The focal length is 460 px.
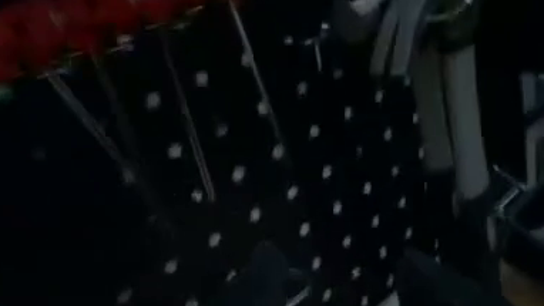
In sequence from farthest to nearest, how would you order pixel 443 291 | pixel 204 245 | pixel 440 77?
pixel 204 245
pixel 440 77
pixel 443 291

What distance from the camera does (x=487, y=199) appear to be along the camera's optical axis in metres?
0.278

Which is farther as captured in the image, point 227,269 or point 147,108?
point 227,269

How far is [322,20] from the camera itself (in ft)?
1.011

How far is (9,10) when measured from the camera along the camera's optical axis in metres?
0.218

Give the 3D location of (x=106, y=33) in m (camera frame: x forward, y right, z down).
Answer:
(0.240, -0.082, -0.059)

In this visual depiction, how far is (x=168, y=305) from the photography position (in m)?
0.281

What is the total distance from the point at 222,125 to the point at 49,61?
0.098m

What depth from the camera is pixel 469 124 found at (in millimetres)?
263

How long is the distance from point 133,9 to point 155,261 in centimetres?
14.0

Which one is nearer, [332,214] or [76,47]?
[76,47]

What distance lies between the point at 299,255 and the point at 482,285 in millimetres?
130

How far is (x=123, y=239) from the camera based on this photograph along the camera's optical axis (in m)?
0.262

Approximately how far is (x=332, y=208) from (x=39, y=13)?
22.1 centimetres

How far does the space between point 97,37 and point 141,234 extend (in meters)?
0.108

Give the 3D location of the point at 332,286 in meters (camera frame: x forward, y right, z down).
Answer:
(0.355, 0.048, 0.106)

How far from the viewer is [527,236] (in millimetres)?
361

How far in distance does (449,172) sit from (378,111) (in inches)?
3.25

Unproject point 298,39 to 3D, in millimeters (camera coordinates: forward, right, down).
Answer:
(301, 17, -72)

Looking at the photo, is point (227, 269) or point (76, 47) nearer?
point (76, 47)

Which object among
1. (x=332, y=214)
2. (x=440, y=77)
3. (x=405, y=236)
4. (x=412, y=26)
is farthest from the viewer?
(x=405, y=236)

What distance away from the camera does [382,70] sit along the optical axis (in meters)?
0.229

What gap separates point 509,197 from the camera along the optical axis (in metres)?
0.407
